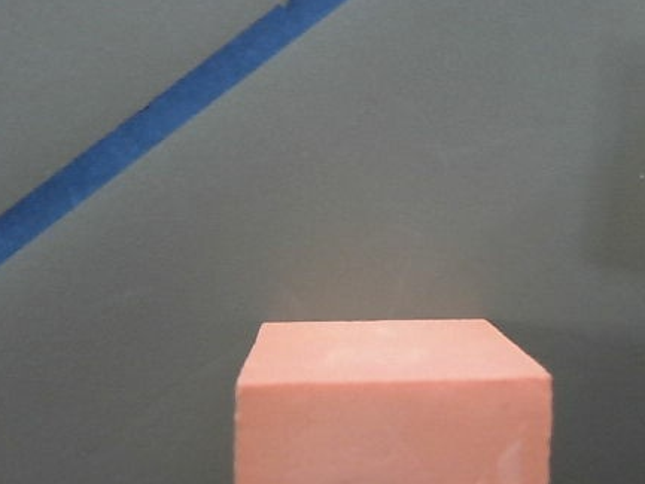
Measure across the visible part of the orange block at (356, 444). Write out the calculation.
Physical span ≈ 6.1 cm
Opposite edges: (236, 444), (548, 444)
Span in the image = 548 − 236 = 312 px
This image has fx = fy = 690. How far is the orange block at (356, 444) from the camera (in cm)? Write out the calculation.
Depth = focal length × physical span / span in the image = 690 × 6.1 / 312 = 13.5 cm
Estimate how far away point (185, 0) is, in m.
0.18
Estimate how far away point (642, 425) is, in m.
0.20
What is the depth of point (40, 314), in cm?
18.1
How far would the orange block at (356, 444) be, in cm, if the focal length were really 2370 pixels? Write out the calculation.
Depth = focal length × physical span / span in the image = 2370 × 6.1 / 312 = 46.3 cm
